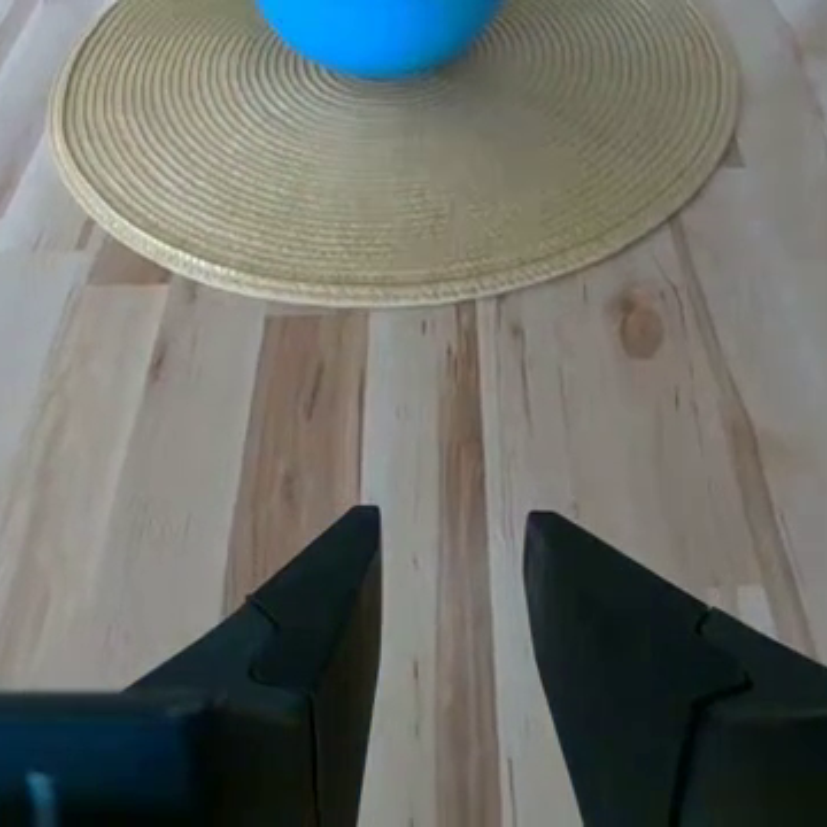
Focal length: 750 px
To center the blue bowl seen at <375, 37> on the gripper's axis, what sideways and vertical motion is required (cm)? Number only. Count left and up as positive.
+2.3, +11.0

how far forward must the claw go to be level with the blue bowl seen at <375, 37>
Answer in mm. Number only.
323

